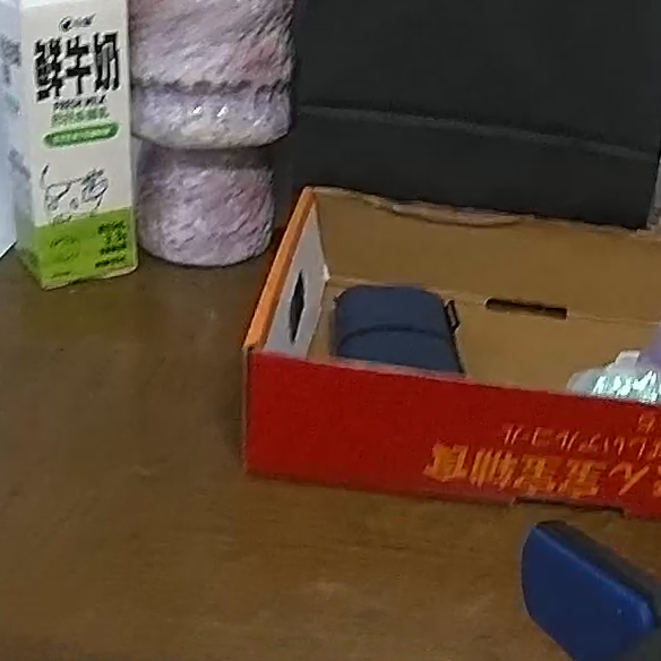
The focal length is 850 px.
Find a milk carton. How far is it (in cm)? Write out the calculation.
Location: (69, 121)
Edge pixels: (9, 118), (129, 108)
Span in the image = sqrt((129 - 9)**2 + (118 - 108)**2) = 120 px
Real span ~ 7.9 cm
Distance from the camera = focal length * real span / span in the image = 850 * 7.9 / 120 = 56.0 cm
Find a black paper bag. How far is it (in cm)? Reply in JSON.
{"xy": [497, 31], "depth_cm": 50.8}
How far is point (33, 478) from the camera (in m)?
0.393
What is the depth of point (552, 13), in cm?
49.5
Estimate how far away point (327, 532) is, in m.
0.368
